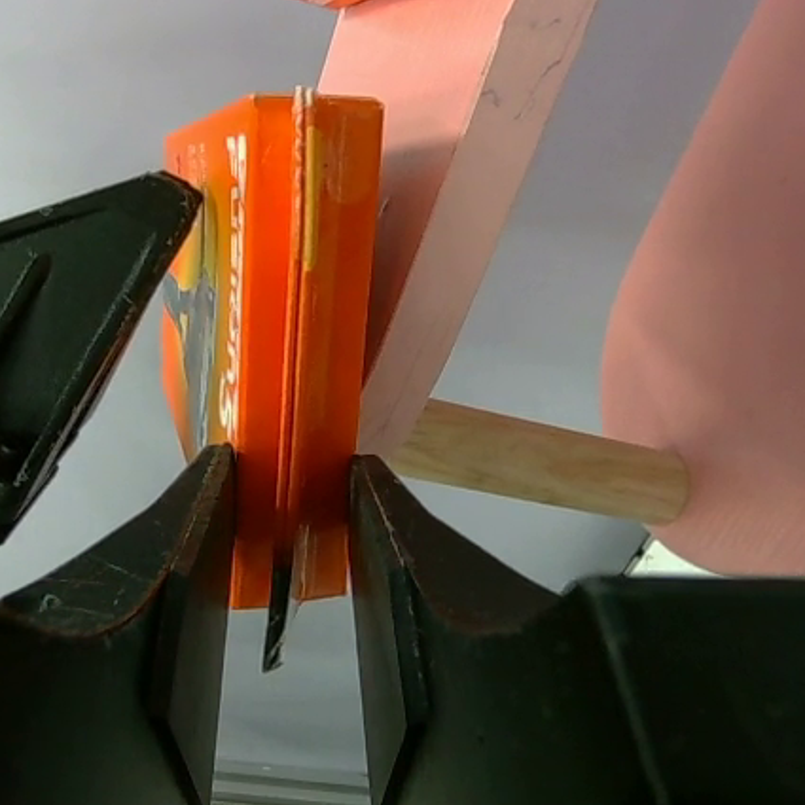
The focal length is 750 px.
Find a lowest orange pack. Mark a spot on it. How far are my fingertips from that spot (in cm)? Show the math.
Where the fingertips would meet: pixel (280, 455), depth: about 14.9 cm
Lowest orange pack: pixel (268, 283), depth: about 11.1 cm
Forward = object depth - fingertip depth = 11.1 - 14.9 = -3.8 cm
Right of the fingertips: about -0.1 cm
Down from the fingertips: about -3.0 cm
Total distance = sqrt(forward^2 + right^2 + down^2) = sqrt((-3.8)^2 + (-0.1)^2 + (-3.0)^2) = 4.8 cm
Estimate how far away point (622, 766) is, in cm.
3.3
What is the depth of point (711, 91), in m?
0.44
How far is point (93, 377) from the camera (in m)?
0.18
